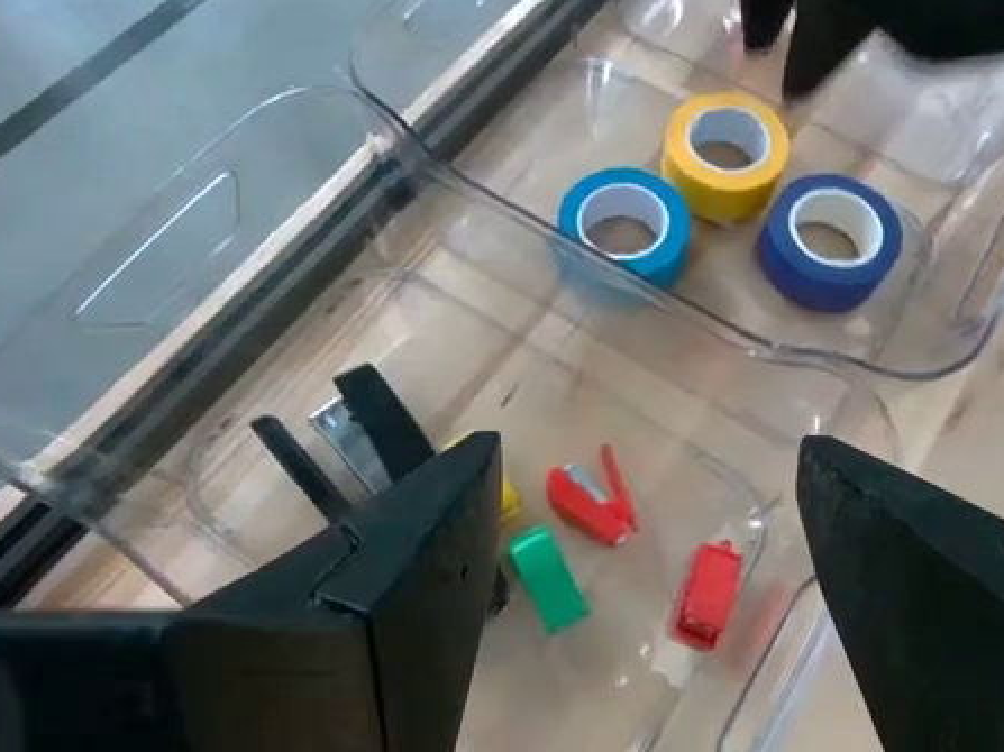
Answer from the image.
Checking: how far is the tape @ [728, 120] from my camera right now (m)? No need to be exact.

Approximately 0.38 metres.

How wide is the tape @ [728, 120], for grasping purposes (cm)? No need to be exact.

Somewhere near 6 centimetres.

